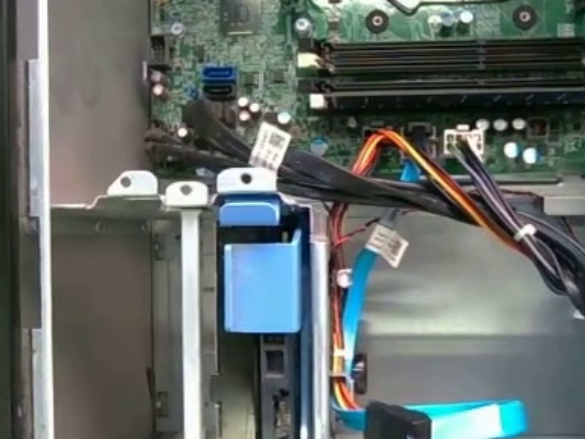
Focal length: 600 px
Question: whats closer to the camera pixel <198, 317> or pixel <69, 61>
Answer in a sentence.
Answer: Out of pixel <198, 317> and pixel <69, 61>, closest to the camera is pixel <198, 317>.

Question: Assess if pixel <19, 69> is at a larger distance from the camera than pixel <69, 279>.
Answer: no

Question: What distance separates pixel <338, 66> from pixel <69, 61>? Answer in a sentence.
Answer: distance from pixel <338, 66> to pixel <69, 61> is roughly 131 millimeters

